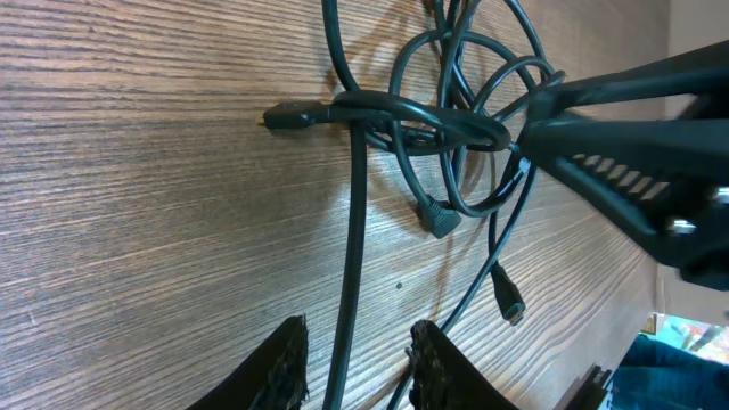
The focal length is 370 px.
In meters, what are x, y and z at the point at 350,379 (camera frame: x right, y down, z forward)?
(-0.008, 0.095, 0.201)

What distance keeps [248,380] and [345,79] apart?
0.15 meters

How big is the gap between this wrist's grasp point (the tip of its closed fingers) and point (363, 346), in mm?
119

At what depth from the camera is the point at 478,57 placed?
0.26 metres

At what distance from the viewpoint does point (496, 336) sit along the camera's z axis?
0.31 metres

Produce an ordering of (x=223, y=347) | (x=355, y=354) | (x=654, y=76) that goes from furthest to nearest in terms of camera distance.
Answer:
(x=355, y=354), (x=223, y=347), (x=654, y=76)

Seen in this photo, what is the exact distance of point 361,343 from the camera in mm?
205

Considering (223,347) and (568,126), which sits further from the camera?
(223,347)

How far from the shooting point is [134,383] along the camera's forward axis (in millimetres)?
131

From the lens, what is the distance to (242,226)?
155 mm

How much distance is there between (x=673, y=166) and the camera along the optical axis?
11.6 cm

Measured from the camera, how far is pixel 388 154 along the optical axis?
0.21 m

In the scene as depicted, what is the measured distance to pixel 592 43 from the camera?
16.30 inches

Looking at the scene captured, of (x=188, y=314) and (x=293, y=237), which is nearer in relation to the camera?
(x=188, y=314)

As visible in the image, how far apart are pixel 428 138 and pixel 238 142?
0.10 metres

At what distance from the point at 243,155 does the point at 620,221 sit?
0.501ft

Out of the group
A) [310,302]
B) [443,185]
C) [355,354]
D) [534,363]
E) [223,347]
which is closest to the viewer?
[223,347]

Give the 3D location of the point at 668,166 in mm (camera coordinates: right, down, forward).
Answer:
(97, -13, 117)

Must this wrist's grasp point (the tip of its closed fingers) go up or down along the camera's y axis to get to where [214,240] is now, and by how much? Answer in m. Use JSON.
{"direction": "up", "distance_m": 0.020}

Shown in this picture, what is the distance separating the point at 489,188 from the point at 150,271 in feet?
0.76

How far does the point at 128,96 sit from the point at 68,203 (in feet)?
0.13

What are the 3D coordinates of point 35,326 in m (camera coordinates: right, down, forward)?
(-0.101, 0.037, 0.112)

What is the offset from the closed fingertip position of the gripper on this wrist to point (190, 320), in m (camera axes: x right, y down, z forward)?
(-0.067, 0.011, 0.048)

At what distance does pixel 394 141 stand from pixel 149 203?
109 millimetres

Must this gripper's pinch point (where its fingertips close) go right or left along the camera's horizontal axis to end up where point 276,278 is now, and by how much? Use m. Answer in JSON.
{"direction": "left", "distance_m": 0.039}

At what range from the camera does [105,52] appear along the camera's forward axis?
12.0 centimetres

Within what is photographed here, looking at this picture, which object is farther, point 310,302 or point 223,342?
point 310,302
